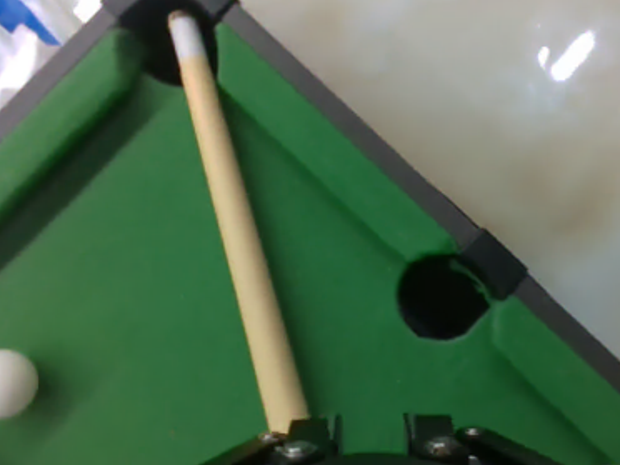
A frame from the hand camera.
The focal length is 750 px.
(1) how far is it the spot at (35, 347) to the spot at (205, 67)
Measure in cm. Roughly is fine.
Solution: 13
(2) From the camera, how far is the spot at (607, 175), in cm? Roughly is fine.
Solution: 34
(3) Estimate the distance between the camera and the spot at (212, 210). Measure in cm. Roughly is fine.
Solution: 31
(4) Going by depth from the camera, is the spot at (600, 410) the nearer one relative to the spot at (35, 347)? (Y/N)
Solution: Y
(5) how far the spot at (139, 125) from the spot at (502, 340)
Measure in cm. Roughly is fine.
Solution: 17
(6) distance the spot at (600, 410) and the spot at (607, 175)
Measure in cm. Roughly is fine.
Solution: 12
